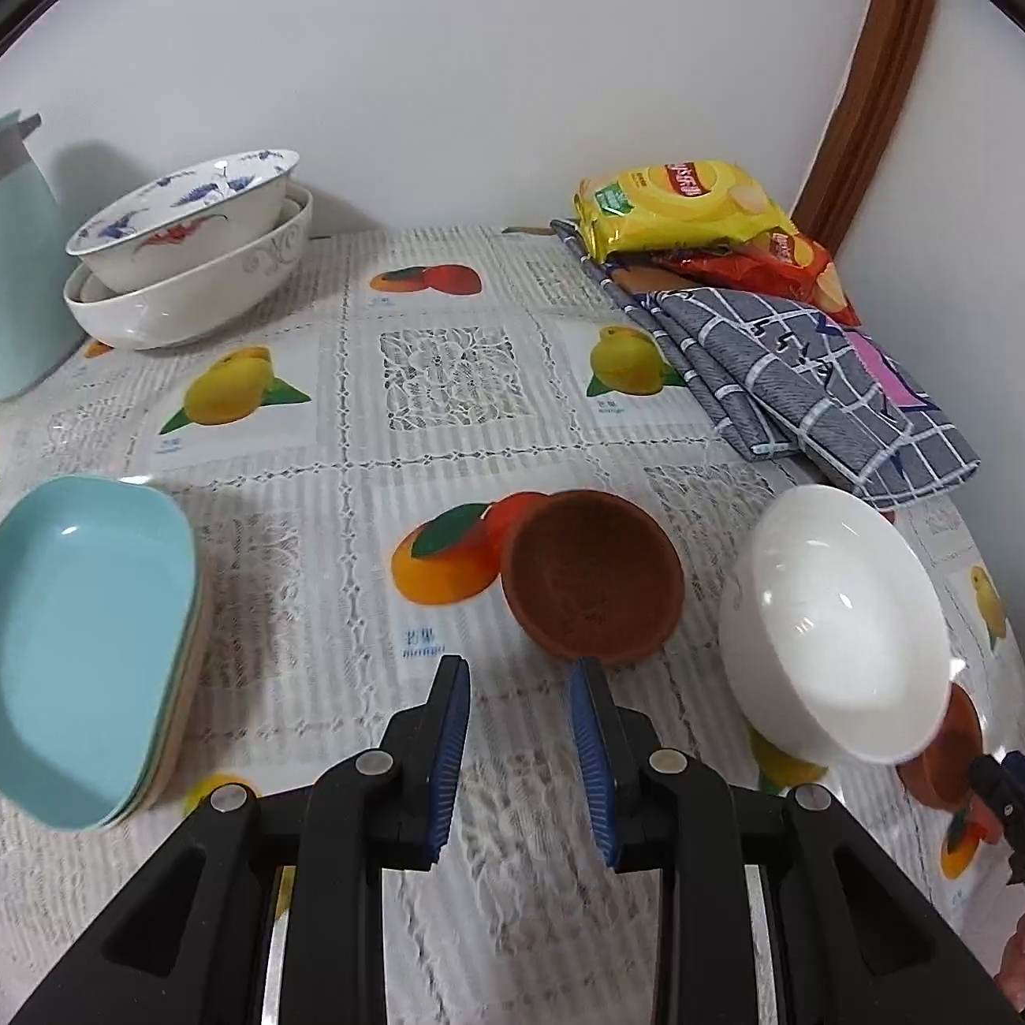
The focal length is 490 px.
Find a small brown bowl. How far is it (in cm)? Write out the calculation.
Location: (590, 571)
Edge pixels: (501, 563), (683, 590)
Size in pixels = √((683 − 501)² + (590 − 563)²) = 184 px
Actual size ≈ 7.1 cm
Depth = focal length × actual size ÷ size in pixels = 490 × 7.1 ÷ 184 = 18.9 cm
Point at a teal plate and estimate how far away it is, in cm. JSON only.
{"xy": [113, 538], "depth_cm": 16.2}
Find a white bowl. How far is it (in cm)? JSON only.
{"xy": [835, 649], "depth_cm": 20.9}
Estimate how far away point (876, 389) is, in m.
0.294
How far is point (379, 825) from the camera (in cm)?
6.3
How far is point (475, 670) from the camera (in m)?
0.182
